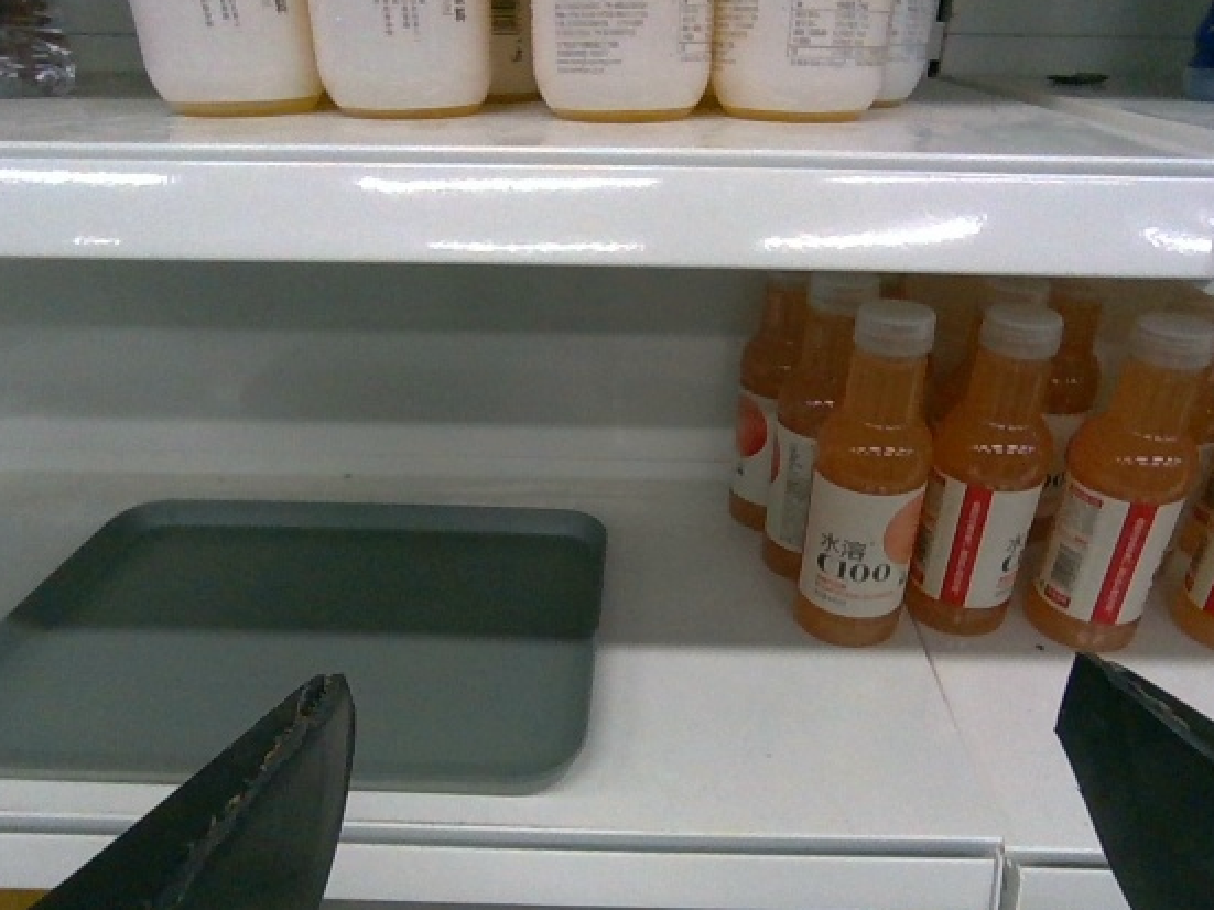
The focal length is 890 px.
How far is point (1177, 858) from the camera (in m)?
0.082
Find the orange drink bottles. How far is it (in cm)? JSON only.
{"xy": [983, 494], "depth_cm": 48.2}
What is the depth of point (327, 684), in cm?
9.4
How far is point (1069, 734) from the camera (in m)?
0.100
